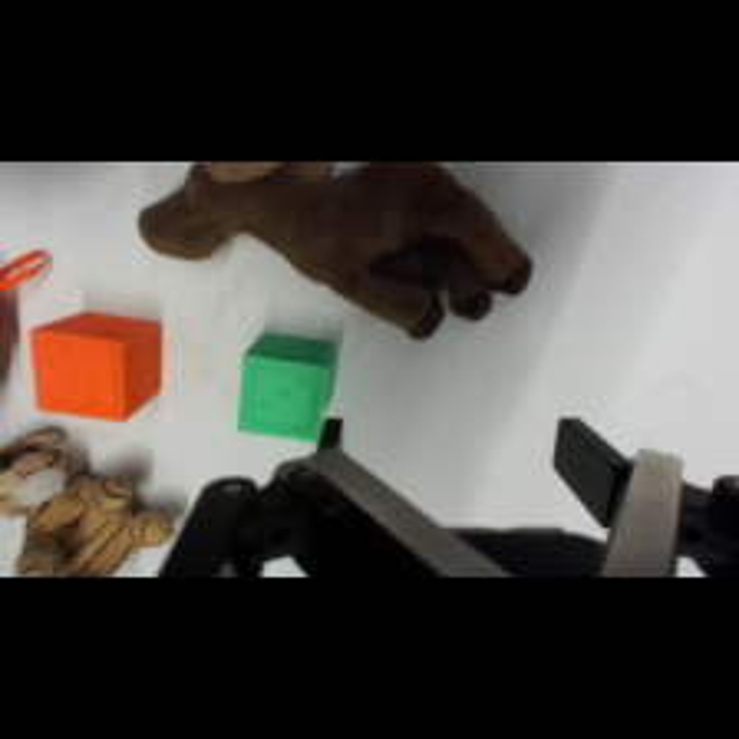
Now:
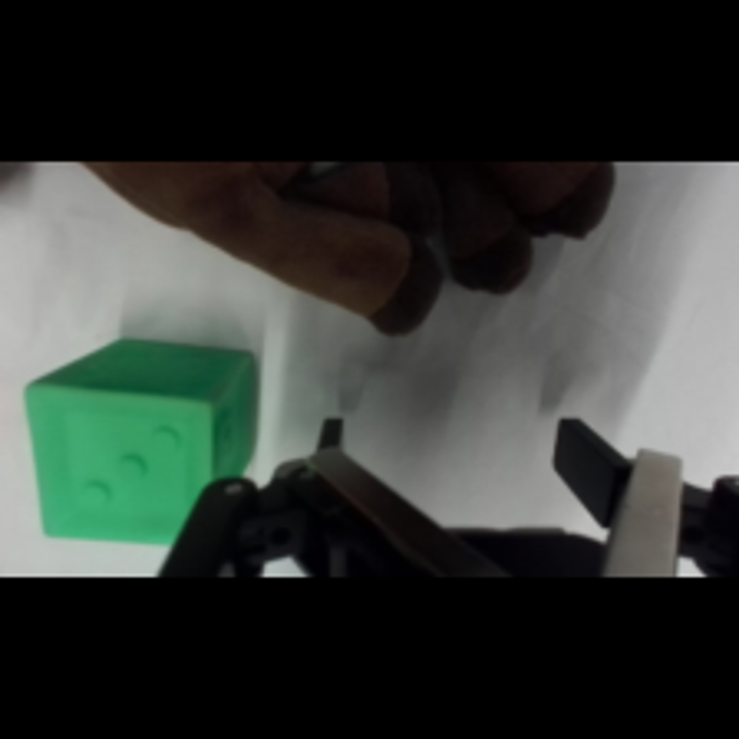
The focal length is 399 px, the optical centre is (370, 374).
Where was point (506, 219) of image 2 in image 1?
[479, 284]
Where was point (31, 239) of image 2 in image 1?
[224, 276]
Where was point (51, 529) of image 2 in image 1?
[240, 428]
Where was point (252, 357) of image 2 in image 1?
[335, 347]
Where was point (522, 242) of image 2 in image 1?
[486, 296]
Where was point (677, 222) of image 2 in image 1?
[576, 286]
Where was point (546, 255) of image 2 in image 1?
[502, 300]
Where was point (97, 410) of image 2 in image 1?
[273, 369]
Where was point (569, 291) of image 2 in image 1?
[515, 320]
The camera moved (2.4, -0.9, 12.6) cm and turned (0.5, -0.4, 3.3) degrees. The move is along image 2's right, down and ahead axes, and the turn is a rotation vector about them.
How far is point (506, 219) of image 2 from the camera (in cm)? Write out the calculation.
In image 1: (479, 284)
Lens distortion: small
Corrected for the turn = (479, 284) rotated by (-0.5, 0.4, -3.3) degrees = (477, 281)
Shift in y = 281 - 219 = 62 px
Pixels from centre = 281 - 374 = -93 px
Depth = (focal length * move down - pixels from centre * move ahead) / shift = (399 * (-0.9) - (-93) * 12.6) / 62 = (-359.1 - (-1171.8)) / 62 = 812.7 / 62 = 13.1 cm
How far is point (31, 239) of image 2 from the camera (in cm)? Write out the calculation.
In image 1: (224, 276)
Lens distortion: small
Corrected for the turn = (224, 276) rotated by (-0.5, 0.4, -3.3) degrees = (222, 288)
Shift in x = 222 - 31 = 191 px
Pixels from centre = 222 - 370 = -148 px
Depth = (focal length * move right - pixels from centre * move ahead) / shift = (399 * 2.4 - (-148) * 12.6) / 191 = (957.6 - (-1864.8)) / 191 = 2822.4 / 191 = 14.8 cm
